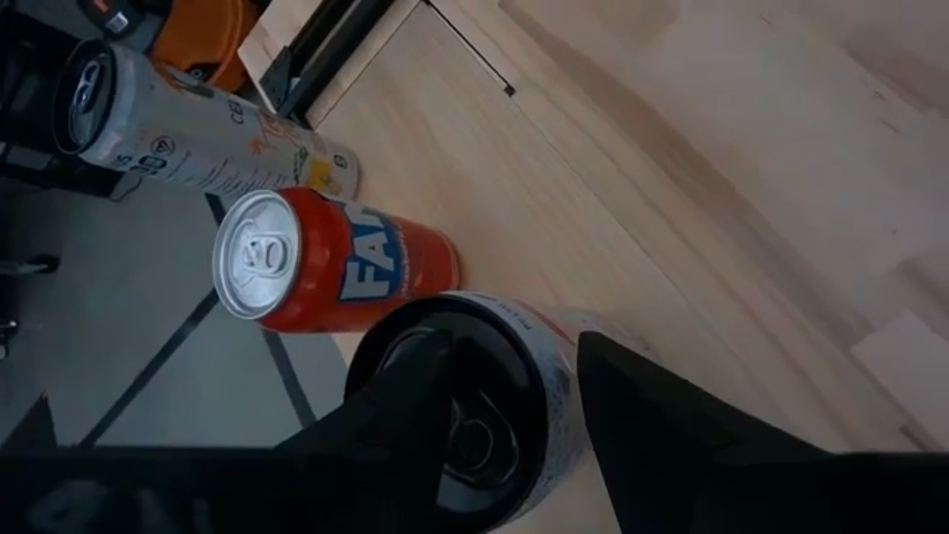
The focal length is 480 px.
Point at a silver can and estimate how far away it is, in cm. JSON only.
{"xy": [146, 123], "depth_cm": 21.4}
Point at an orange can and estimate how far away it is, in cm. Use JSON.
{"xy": [323, 261], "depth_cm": 19.1}
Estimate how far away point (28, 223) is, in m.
3.16
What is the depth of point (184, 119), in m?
0.23
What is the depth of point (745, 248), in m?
0.35
